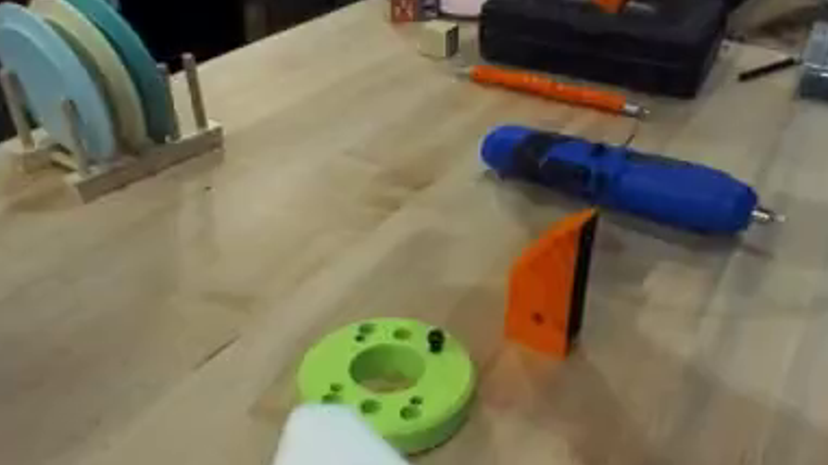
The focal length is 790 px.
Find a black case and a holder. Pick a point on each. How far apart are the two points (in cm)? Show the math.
Black case: pixel (646, 48), depth: about 76.6 cm
Holder: pixel (96, 179), depth: about 55.9 cm
Gap across the image: about 45.6 cm
Depth gap = 76.6 - 55.9 = 20.7 cm
Straight-line distance = sqrt(gap across the image^2 + depth gap^2) = sqrt(45.6^2 + 20.7^2) = 50.1 cm
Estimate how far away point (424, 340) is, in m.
0.42
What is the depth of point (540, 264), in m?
0.42
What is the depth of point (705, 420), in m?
0.41
